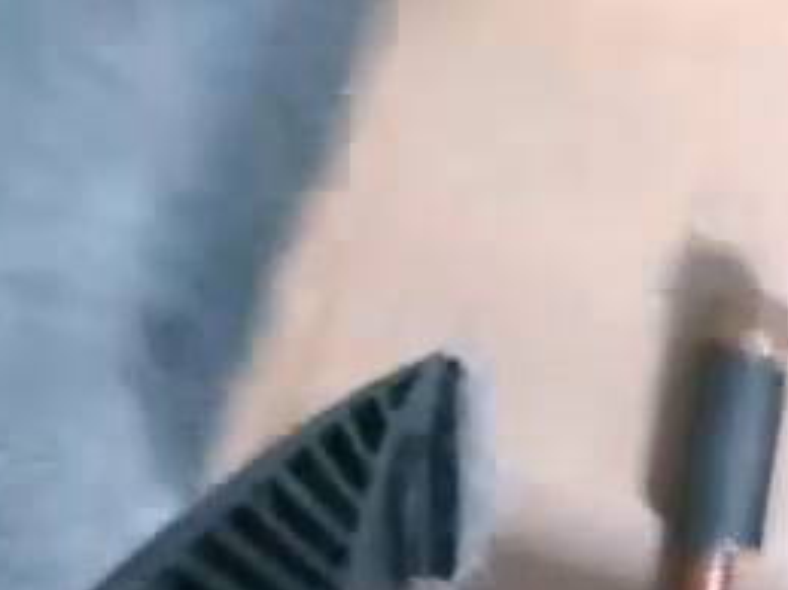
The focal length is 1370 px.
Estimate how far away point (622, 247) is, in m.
0.262
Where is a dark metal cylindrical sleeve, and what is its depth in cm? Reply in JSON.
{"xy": [737, 384], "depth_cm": 24.3}
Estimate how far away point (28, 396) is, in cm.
24.5
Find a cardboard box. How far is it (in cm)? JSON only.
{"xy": [689, 44], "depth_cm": 27.1}
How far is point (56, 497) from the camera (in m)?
0.242
